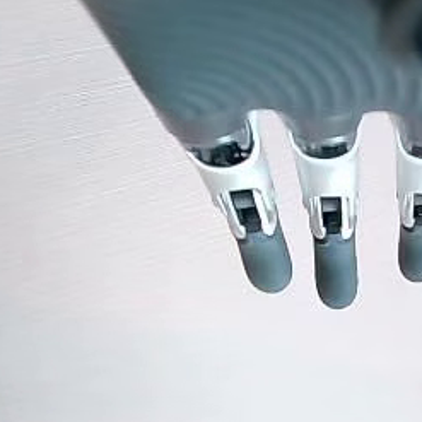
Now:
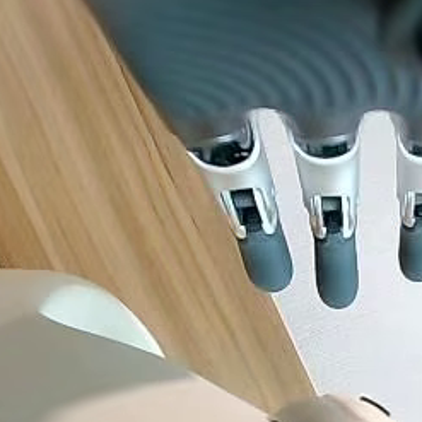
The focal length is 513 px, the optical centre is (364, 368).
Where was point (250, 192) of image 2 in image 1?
on the gripper
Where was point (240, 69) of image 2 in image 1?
on the gripper
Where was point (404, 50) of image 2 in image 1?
on the gripper
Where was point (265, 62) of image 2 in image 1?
on the gripper
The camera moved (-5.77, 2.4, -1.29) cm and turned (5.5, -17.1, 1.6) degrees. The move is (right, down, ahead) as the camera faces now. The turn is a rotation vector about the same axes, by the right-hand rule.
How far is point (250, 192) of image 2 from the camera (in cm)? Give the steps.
Same point in image 1: it moves with the camera, so can't triangulate
Depth ≈ 12.9 cm
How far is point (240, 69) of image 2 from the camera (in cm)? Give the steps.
Same point in image 1: it moves with the camera, so can't triangulate
Depth ≈ 6.3 cm
